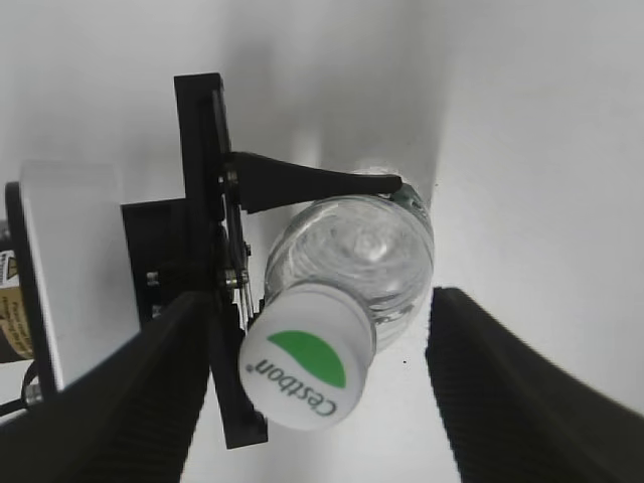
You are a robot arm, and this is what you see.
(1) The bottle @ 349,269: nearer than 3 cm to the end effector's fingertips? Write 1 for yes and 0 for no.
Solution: 0
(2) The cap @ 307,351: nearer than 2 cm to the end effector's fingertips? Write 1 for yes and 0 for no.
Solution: 1
